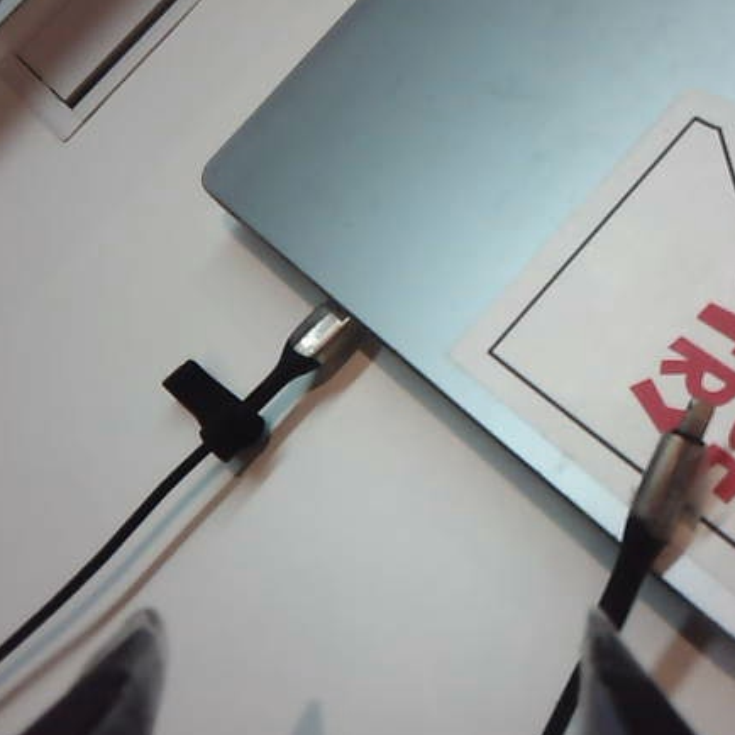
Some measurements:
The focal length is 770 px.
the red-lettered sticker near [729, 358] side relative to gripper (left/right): right
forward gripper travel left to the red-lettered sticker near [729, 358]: 7.2 centimeters
